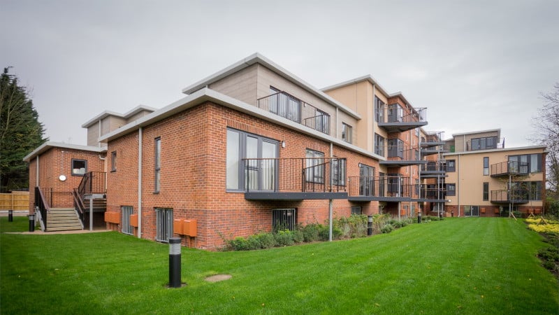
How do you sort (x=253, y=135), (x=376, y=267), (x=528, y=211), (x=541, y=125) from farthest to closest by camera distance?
(x=528, y=211)
(x=541, y=125)
(x=253, y=135)
(x=376, y=267)

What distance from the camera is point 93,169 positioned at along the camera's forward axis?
1806 cm

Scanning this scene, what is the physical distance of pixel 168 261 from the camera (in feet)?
23.4

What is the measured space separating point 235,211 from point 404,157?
2241 centimetres

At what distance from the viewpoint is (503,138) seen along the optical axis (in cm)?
3803

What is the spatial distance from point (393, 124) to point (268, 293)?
22.3 m

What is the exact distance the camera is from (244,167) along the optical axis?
10188mm

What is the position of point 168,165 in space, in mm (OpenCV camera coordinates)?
(-3817, 277, 10438)

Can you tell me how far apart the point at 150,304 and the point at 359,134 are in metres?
21.0

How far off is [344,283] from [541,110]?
46.5ft

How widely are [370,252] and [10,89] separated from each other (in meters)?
25.0

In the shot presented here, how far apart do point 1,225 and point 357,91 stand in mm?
23067

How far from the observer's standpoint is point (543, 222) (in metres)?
18.4

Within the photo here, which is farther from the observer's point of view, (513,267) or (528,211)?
(528,211)

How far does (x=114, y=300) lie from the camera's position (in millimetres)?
4598

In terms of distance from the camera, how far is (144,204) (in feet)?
38.1

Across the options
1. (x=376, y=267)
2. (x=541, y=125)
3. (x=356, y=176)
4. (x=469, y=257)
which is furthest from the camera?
(x=356, y=176)

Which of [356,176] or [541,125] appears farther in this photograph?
[356,176]

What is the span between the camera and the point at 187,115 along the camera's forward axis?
9688mm

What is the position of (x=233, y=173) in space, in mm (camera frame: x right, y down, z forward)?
(-1490, 535, 9859)

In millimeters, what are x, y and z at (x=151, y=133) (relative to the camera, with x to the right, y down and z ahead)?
(-4832, -908, 11414)

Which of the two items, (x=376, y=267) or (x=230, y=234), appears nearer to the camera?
(x=376, y=267)

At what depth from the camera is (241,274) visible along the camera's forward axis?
601 centimetres
